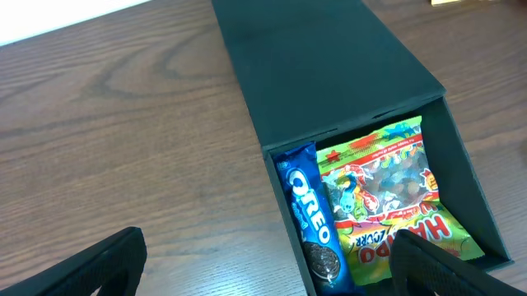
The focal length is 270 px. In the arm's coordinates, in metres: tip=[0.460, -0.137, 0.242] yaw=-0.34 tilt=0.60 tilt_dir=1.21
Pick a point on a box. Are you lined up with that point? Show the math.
Box: pixel (335, 81)
Where the gripper would land, going straight down: (260, 203)
Error right in the picture ≈ 0.083 m
Error up in the picture ≈ 0.138 m
Picture right, in the arm's axes = (cos(yaw), sin(yaw)) = (cos(-0.34), sin(-0.34)) = (0.943, -0.333)
Picture up, in the arm's axes = (-sin(yaw), cos(yaw)) = (0.333, 0.943)
Move = error right × picture right + error up × picture up = 0.083 × (0.943, -0.333) + 0.138 × (0.333, 0.943) = (0.124, 0.102) m
Target = tip + move = (0.460, -0.137) + (0.124, 0.102) = (0.584, -0.035) m
Distance to move = √(0.124² + 0.102²) = 0.161 m
Lined up (within 0.02 m)? 0.161 ≥ 0.02, so no
